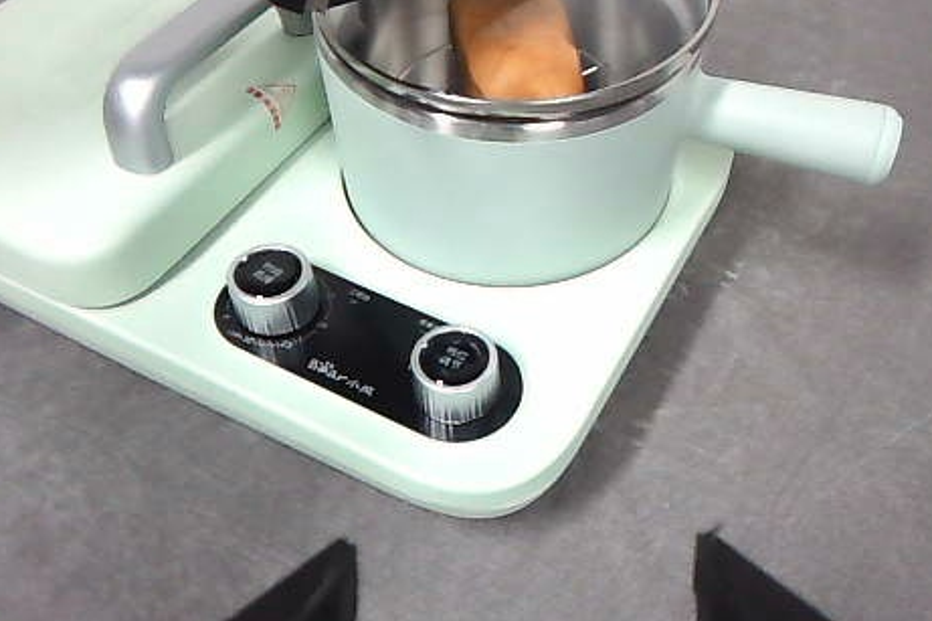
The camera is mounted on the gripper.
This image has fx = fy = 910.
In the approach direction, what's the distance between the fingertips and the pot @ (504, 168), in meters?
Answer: 0.230
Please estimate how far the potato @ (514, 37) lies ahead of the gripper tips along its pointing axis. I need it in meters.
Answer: 0.272
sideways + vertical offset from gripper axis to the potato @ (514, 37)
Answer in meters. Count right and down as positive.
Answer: [-0.004, -0.057]
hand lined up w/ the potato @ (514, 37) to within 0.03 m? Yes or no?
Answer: no
